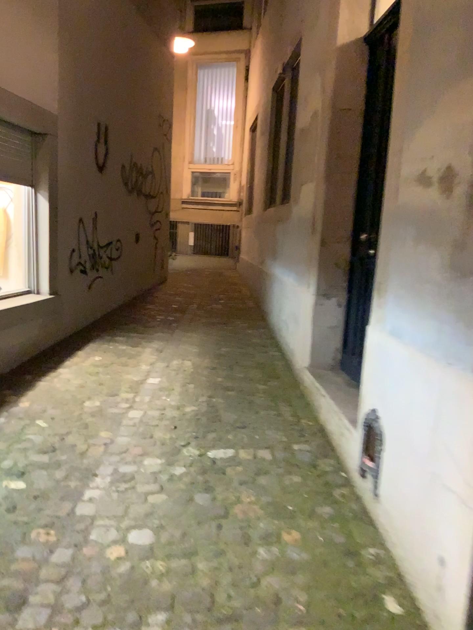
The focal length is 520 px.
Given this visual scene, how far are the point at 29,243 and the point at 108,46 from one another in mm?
1984

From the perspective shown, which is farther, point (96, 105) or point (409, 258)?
point (96, 105)

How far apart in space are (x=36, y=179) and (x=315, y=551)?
3045mm

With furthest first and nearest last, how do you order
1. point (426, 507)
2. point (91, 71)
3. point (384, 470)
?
point (91, 71) → point (384, 470) → point (426, 507)

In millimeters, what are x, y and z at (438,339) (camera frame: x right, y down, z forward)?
(637, 99, 1639)

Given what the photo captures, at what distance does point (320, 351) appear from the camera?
3.31m

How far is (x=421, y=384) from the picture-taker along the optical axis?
5.67ft

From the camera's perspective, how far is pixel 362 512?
212cm

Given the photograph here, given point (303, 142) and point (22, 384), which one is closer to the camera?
point (22, 384)

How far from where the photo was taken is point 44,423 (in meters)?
2.74

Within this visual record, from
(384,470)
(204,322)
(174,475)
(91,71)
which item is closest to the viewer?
(384,470)

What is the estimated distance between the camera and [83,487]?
2.20 metres

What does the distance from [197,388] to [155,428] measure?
24.7 inches

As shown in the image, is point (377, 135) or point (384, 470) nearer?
point (384, 470)

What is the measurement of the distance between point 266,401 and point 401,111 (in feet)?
6.09

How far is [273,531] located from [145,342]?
253cm

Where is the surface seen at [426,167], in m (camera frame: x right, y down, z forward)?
(0.65, -0.48, 1.77)

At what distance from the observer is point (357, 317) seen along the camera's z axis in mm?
3193

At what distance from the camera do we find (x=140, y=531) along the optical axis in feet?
6.36

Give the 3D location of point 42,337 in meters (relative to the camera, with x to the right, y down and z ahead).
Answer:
(-1.37, 0.21, 3.69)

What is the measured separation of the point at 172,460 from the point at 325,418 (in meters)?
0.90

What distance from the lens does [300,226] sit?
13.4 feet

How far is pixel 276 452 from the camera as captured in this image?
2562 mm
